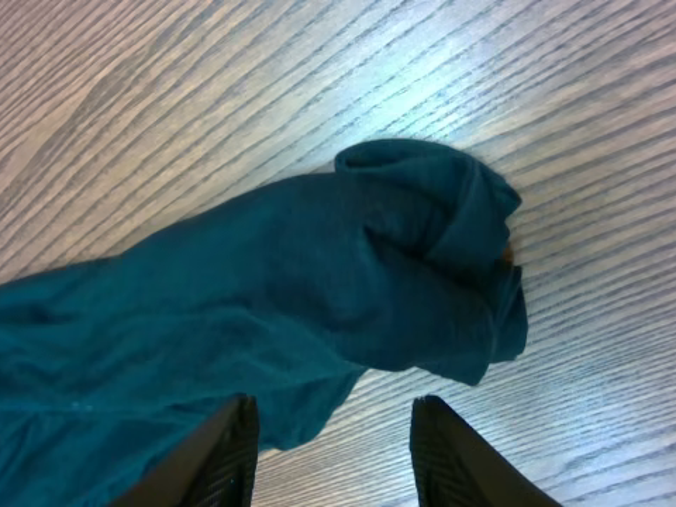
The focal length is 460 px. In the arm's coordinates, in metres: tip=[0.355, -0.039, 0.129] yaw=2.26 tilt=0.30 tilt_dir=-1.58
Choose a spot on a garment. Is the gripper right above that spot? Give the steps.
Garment: at (435, 268)
Spot straight below the gripper: (394, 269)
Offset right in the picture ≈ 0.018 m
Offset up in the picture ≈ 0.000 m
Picture right, in the arm's axes = (cos(yaw), sin(yaw)) = (cos(2.26), sin(2.26)) = (-0.636, 0.772)
Picture up, in the arm's axes = (-sin(yaw), cos(yaw)) = (-0.772, -0.636)
Move = offset right · picture right + offset up · picture up = 0.018 · (-0.636, 0.772) + 0.000 · (-0.772, -0.636) = (-0.011, 0.014) m
Goal = tip + move = (0.355, -0.039) + (-0.011, 0.014) = (0.344, -0.025) m
Distance to move = √((-0.011)² + 0.014²) = 0.018 m
Lined up (within 0.02 m)? 0.018 < 0.02, so yes
